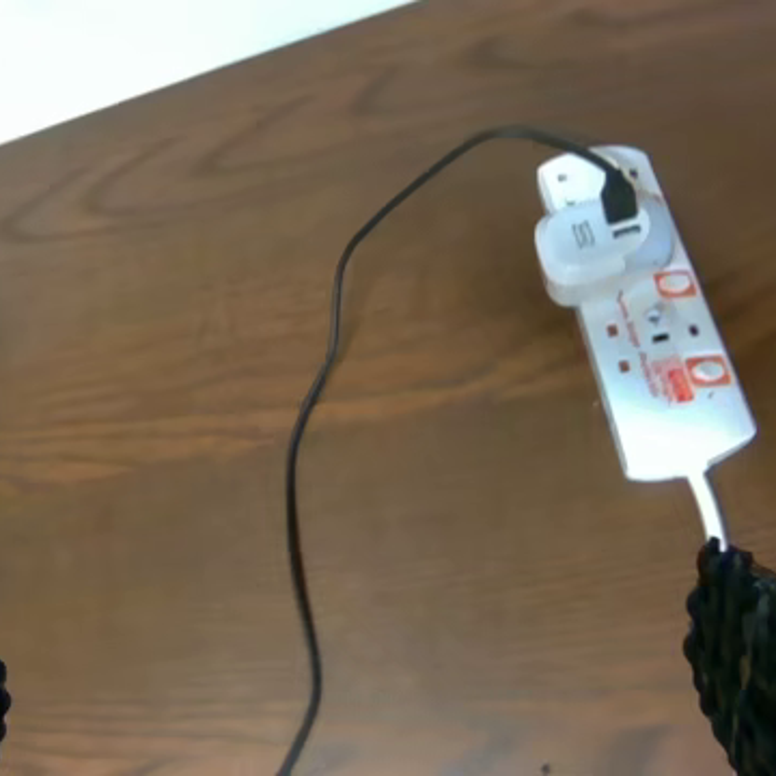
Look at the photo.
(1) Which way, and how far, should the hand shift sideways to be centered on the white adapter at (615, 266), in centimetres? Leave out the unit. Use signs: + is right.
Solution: +15.4
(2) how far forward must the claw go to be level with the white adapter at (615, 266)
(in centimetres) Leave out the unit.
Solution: 28.9
